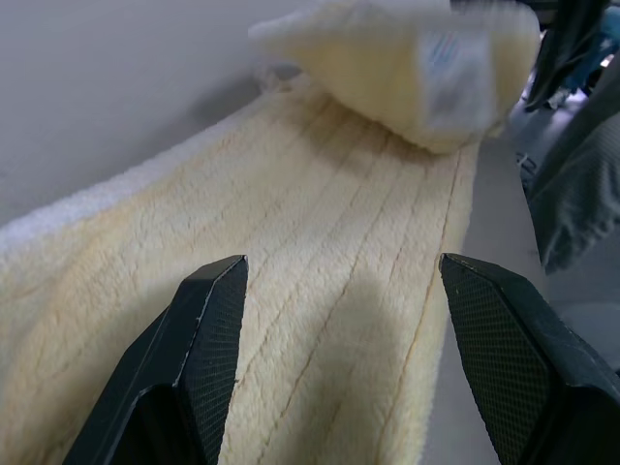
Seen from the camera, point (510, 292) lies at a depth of 7.5 cm.
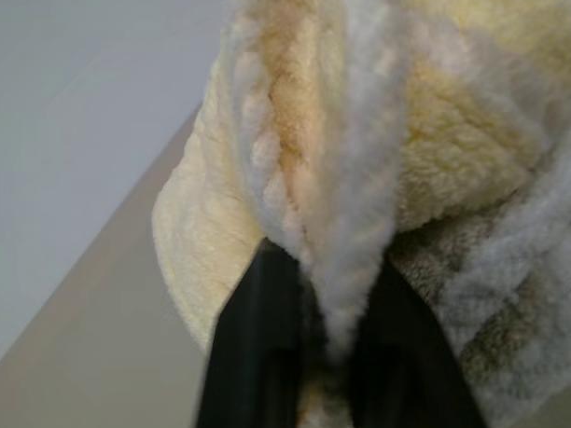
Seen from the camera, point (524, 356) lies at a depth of 7.0 cm.
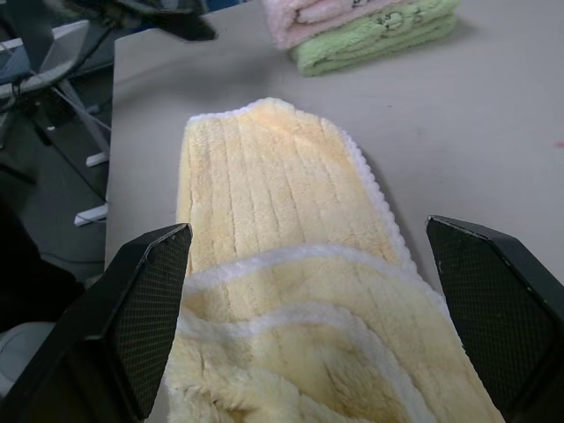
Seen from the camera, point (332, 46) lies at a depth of 32.3 cm.
